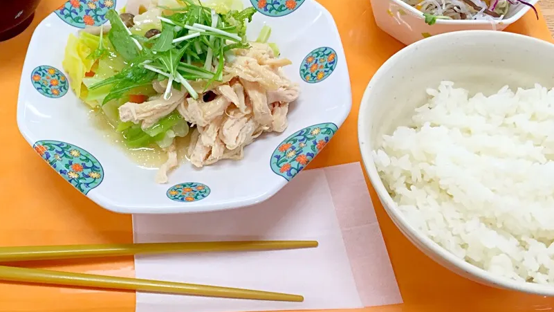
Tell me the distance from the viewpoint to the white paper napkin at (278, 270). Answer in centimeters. 33.1 centimeters.
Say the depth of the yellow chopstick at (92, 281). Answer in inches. 12.7 inches.
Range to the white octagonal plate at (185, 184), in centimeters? 34.4 centimeters.
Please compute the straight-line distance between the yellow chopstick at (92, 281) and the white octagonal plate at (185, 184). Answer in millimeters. 67 millimeters.
